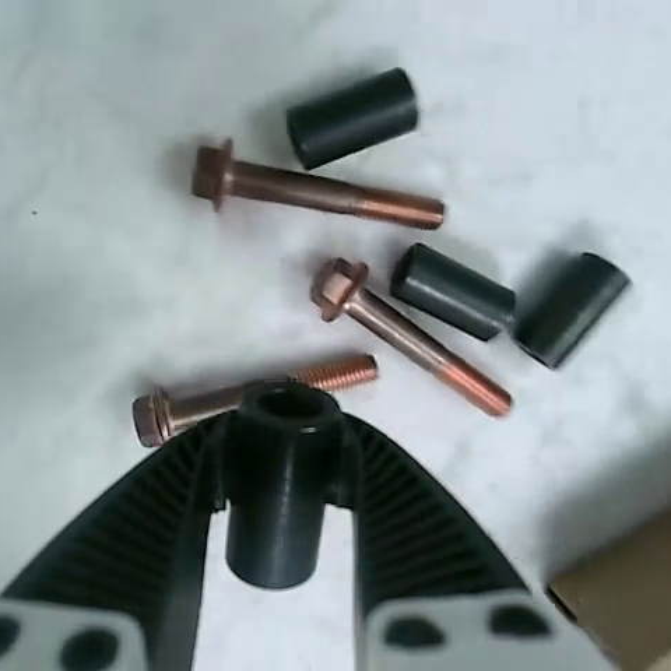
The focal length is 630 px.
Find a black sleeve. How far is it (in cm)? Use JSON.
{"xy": [283, 489], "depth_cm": 12.2}
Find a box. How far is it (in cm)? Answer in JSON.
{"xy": [657, 589], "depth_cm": 18.9}
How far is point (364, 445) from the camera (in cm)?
12.1
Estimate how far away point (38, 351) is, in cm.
18.5
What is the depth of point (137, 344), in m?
0.187
